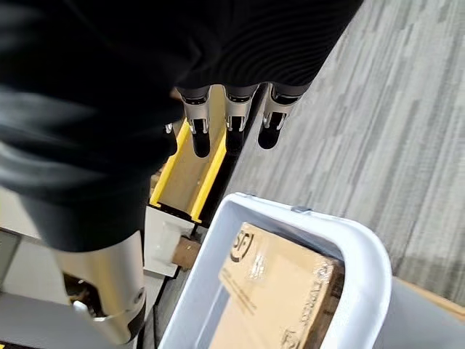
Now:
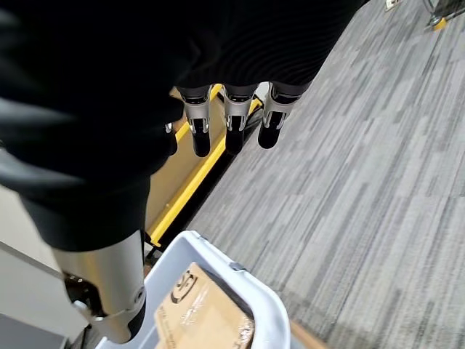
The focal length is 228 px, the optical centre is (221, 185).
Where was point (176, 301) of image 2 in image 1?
[237, 260]
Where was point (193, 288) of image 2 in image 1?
[252, 244]
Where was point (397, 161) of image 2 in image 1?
[450, 66]
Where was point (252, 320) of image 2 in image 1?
[329, 257]
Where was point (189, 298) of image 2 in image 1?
[250, 254]
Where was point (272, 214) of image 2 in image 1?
[310, 163]
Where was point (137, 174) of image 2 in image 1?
on the gripper
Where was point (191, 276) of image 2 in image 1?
[246, 235]
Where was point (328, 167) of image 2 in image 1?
[366, 96]
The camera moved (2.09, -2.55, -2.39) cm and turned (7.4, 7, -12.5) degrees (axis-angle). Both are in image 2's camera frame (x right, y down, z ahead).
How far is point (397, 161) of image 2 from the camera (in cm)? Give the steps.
Match in image 1: (450, 66)
Lens distortion: small
With the camera's turn undone = (450, 66) rotated by (-7.4, -7, 12.5) degrees = (406, 152)
Parallax in x = 406 - 397 = 9 px, too small to triangulate
Depth by eye ≈ 68.8 cm
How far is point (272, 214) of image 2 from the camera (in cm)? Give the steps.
Match in image 1: (310, 163)
Lens distortion: small
With the camera's turn undone = (310, 163) rotated by (-7.4, -7, 12.5) degrees = (279, 209)
Parallax in x = 279 - 272 = 7 px, too small to triangulate
Depth by eye ≈ 94.7 cm
